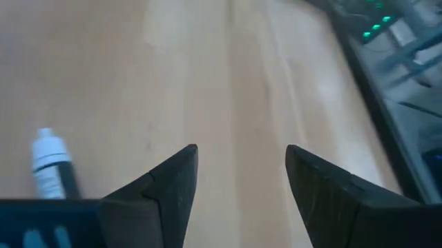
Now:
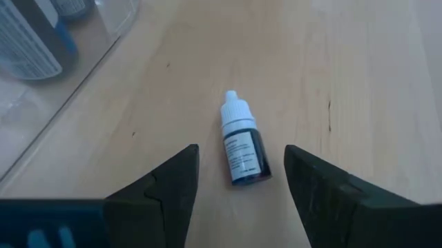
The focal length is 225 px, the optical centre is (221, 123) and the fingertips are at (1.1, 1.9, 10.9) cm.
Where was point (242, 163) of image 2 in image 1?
[48, 193]
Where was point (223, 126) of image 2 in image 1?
[34, 161]
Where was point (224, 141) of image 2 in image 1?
[35, 174]
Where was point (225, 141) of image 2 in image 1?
[35, 174]
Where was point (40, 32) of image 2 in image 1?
out of view
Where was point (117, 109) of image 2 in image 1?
out of view
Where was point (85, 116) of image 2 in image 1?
out of view
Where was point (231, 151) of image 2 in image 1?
[40, 182]
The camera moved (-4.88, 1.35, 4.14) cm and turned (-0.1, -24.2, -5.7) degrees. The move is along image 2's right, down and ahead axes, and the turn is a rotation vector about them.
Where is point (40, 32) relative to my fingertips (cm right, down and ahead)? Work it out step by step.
Same point in image 1: out of view, so can't triangulate
Depth by eye ≈ 10.9 cm
Right of the camera ≈ -8.9 cm
Down from the camera ≈ -4.5 cm
Offset = (right, down, depth) - fingertips = (-8.9, -4.5, 10.9) - (1.1, 1.9, 10.9) = (-10.0, -6.4, 0.0) cm
Would the fingertips close on that exact spot? no
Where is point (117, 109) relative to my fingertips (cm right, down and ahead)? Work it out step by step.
Same point in image 1: out of view, so can't triangulate
Depth by eye ≈ 11.8 cm
Right of the camera = (x - centre x) · depth / focal length = (117 - 221) · 11.8 / 225 = -5.5 cm
Down from the camera = (y - centre y) · depth / focal length = (109 - 123) · 11.8 / 225 = -0.7 cm
Offset = (right, down, depth) - fingertips = (-5.5, -0.7, 11.8) - (1.1, 1.9, 10.9) = (-6.6, -2.6, 0.9) cm
Would the fingertips close on that exact spot? no
